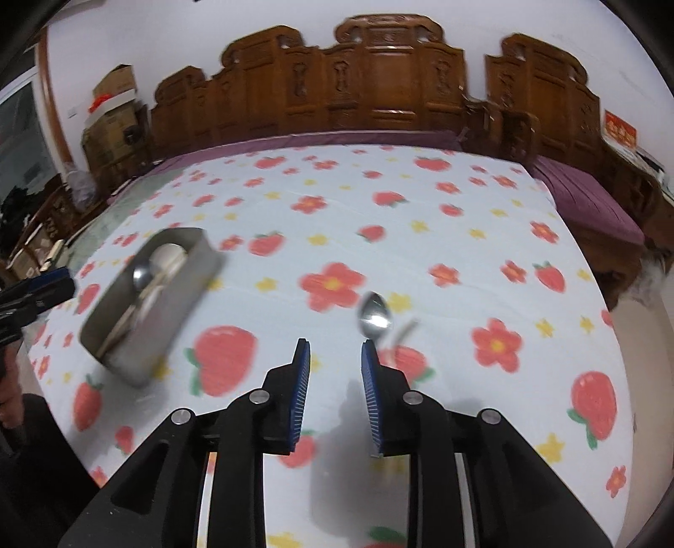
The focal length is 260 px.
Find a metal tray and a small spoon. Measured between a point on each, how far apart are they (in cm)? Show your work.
Metal tray: at (134, 358), depth ~ 19.2 cm
Small spoon: at (375, 320), depth ~ 23.5 cm
Gap in the image plane ~ 23.9 cm
Depth gap = 23.5 - 19.2 = 4.3 cm
Total distance = sqrt(gap in the image plane**2 + depth gap**2) = sqrt(23.9**2 + 4.3**2) = 24.3 cm
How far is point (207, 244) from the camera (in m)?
0.288
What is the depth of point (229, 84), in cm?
109.1
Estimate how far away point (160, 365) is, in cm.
22.7
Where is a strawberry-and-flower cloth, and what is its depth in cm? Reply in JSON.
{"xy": [466, 248], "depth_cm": 29.4}
